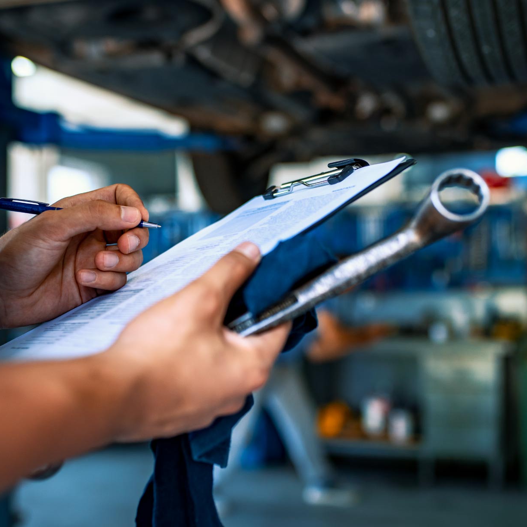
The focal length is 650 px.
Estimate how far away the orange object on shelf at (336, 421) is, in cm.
527.0
